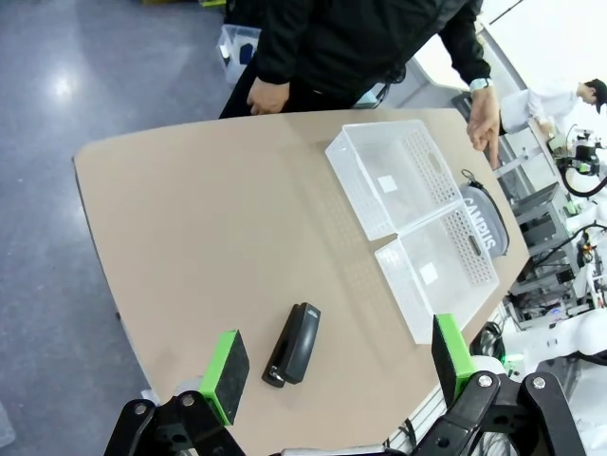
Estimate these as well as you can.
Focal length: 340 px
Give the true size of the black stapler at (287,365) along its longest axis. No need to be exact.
~12 cm
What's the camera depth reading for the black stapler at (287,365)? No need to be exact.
~40 cm
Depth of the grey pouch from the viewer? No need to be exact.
~81 cm
